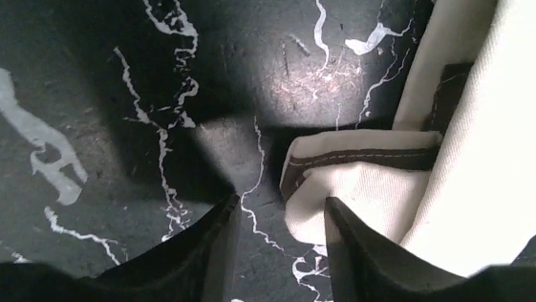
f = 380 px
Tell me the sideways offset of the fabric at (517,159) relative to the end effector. Right 9.5 centimetres.
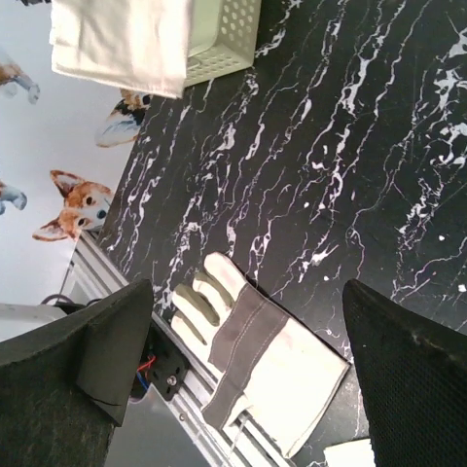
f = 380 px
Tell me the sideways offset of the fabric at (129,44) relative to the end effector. Left 11.4 centimetres.
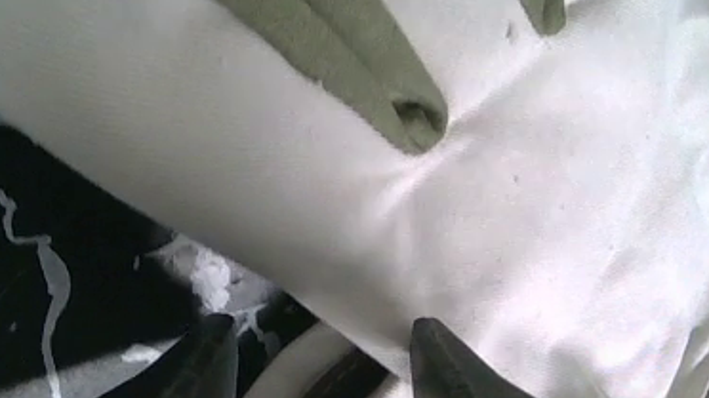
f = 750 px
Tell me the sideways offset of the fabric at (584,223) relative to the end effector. Right 6.3 centimetres.
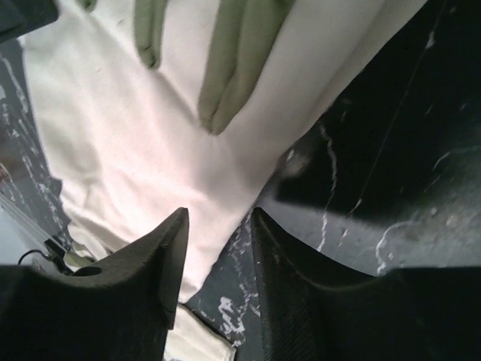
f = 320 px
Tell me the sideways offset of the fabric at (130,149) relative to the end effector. Left 4.7 centimetres.
